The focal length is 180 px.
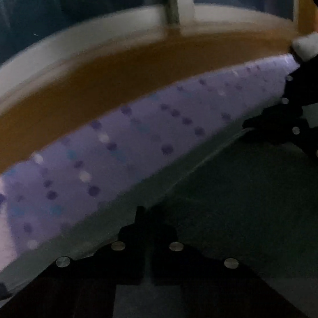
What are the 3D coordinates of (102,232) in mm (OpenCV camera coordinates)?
(-52, 68, 148)

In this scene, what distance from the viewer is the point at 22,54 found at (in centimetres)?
21.4

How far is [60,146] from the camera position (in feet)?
0.724

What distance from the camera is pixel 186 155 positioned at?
0.199 metres

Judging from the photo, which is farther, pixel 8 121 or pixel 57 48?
pixel 57 48

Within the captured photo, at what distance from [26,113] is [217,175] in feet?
0.851

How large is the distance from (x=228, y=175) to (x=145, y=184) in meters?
0.088

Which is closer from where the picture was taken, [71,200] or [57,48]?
[71,200]

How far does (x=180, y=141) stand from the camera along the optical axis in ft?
0.689

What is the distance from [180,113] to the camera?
0.237 meters

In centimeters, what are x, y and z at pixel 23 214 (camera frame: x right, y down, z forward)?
(-16.4, 6.6, 16.1)

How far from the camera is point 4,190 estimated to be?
0.177 m

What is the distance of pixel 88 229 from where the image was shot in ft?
0.497

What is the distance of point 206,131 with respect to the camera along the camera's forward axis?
0.713 ft

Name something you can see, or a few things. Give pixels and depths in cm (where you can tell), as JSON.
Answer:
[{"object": "wooden table", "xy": [90, 86]}, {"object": "lilac dotted garment", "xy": [119, 150], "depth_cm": 20.9}]

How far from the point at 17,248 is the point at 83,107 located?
0.213m

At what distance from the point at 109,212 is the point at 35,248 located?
9.7 centimetres
